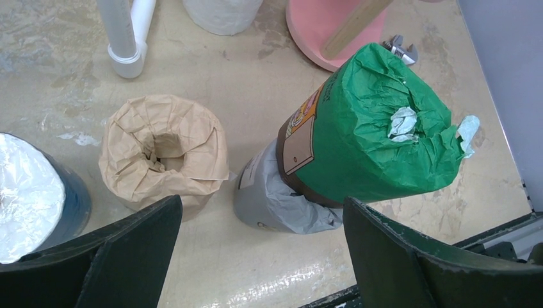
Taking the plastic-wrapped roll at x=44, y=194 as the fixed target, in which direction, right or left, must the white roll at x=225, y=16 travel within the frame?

Left.

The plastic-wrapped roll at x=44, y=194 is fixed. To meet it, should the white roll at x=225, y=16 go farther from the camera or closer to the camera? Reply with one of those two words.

Closer.

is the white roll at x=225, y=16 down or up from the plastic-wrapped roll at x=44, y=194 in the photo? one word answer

Up.

